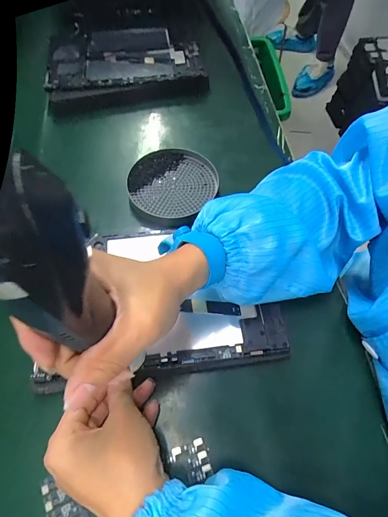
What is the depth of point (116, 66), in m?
0.48
